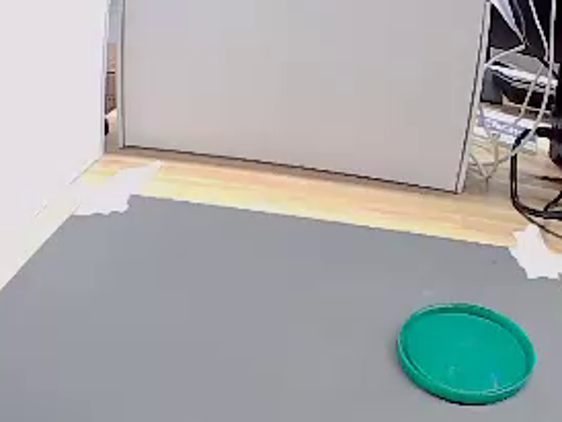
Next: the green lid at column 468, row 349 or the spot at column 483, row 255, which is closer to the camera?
green lid at column 468, row 349
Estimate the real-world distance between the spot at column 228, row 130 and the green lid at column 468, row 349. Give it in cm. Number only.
31.8
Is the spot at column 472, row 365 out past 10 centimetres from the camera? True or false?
true
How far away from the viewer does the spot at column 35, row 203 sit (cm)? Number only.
44.1
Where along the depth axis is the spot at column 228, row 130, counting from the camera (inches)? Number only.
21.6
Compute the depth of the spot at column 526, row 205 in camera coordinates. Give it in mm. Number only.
499
